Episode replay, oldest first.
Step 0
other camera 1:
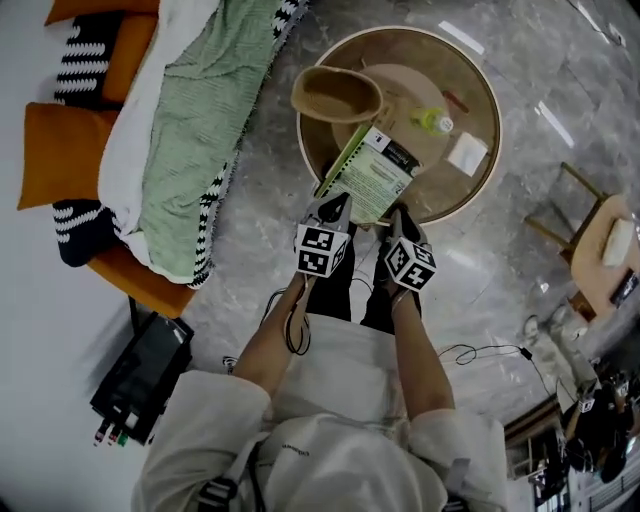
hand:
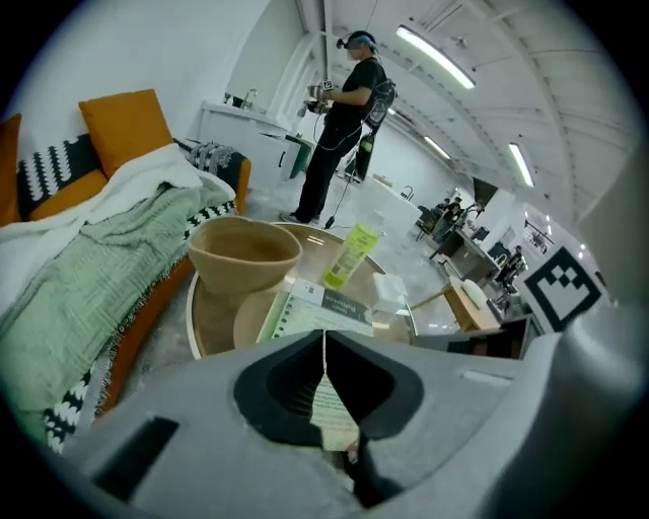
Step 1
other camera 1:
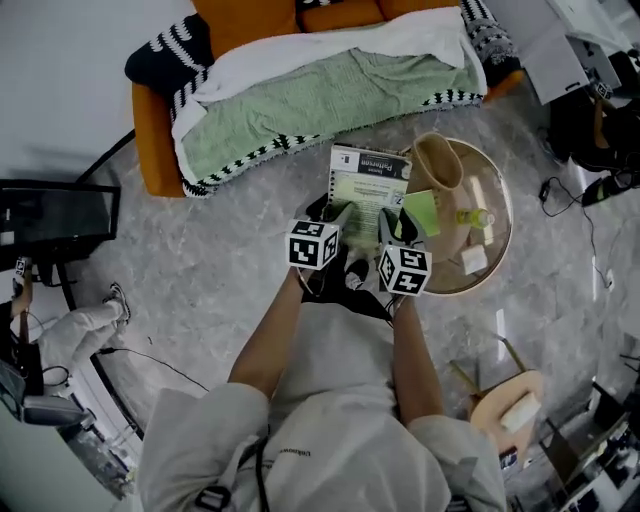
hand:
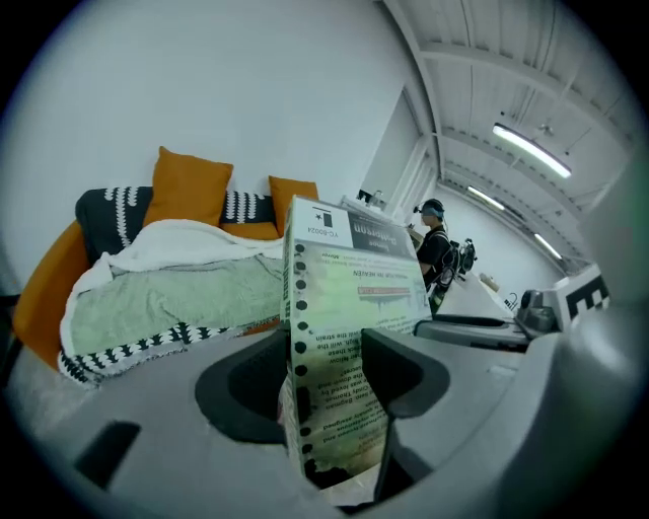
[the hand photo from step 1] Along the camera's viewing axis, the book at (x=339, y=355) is 9.6 centimetres out.
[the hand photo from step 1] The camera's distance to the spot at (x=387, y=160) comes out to 205.8 centimetres.
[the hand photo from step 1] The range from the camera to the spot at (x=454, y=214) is 399.2 centimetres.
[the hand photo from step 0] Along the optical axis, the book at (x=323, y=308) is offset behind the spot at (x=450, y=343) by 15.4 centimetres.
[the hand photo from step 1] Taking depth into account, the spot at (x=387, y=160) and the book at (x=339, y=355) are 266.8 centimetres apart.
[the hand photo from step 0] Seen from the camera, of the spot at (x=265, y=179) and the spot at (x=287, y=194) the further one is the spot at (x=287, y=194).
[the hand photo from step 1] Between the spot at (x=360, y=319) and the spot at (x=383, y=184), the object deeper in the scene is the spot at (x=383, y=184).
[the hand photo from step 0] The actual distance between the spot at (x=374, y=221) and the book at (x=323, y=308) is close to 19.3 centimetres.
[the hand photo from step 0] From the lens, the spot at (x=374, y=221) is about 29.4 centimetres away.
